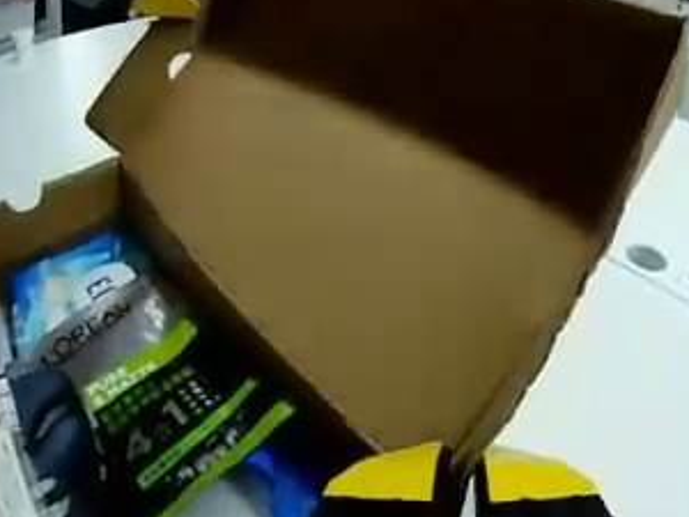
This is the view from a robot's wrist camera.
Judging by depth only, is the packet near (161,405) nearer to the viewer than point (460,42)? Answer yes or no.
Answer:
no
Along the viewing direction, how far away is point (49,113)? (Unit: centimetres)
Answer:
66.9 cm
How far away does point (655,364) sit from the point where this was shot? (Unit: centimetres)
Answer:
27.5 cm
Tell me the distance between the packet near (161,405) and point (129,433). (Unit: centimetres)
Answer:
2.0 cm
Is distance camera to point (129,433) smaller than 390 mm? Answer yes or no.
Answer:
yes
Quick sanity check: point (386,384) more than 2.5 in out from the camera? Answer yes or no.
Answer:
yes
